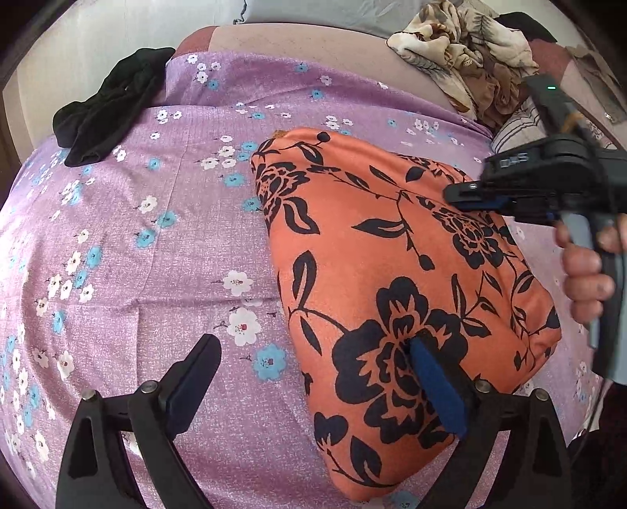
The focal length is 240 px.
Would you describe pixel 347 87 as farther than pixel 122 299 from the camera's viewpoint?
Yes

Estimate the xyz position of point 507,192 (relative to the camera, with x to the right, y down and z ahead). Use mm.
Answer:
(150, -59, 133)

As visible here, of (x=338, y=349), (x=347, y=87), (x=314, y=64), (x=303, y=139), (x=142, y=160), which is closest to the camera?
(x=338, y=349)

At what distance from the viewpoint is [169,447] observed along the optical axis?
0.134 feet

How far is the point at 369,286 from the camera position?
0.367ft

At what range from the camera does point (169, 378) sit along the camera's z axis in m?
0.070

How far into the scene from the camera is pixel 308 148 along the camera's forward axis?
0.191 metres

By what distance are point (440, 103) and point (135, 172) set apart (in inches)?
25.10

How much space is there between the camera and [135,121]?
0.950 ft

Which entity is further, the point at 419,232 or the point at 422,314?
the point at 419,232

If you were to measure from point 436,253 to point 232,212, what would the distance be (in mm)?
174

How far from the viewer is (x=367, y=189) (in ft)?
0.524

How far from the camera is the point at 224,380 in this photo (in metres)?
0.130

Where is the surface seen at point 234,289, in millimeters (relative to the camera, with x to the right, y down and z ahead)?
(-56, 14, 166)

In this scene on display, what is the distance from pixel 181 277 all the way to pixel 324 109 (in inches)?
14.94

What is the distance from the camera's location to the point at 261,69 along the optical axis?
1.074 ft

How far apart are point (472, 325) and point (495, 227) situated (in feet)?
0.426
